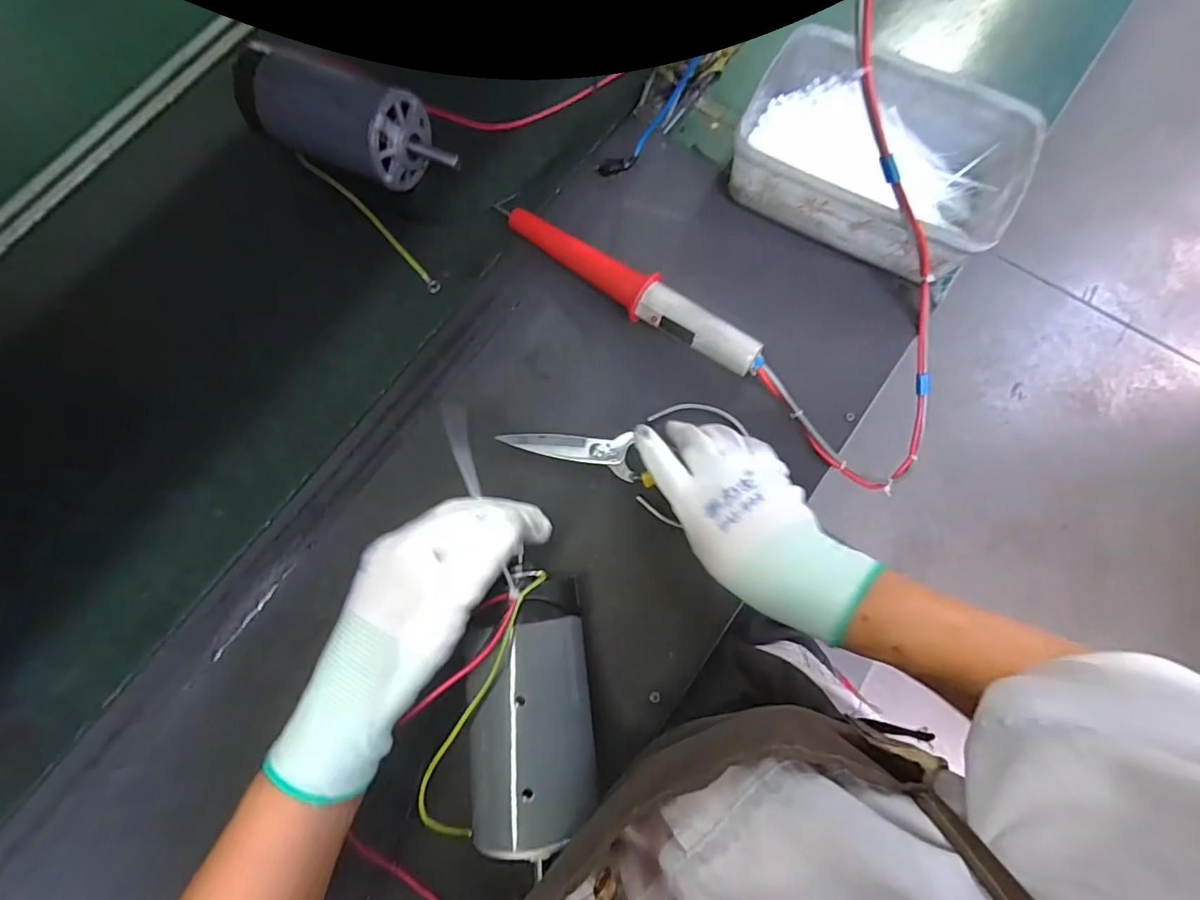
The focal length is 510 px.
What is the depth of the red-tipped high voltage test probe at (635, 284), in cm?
43.3
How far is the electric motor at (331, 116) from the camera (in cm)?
45.4
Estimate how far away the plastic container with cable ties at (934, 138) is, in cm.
43.6
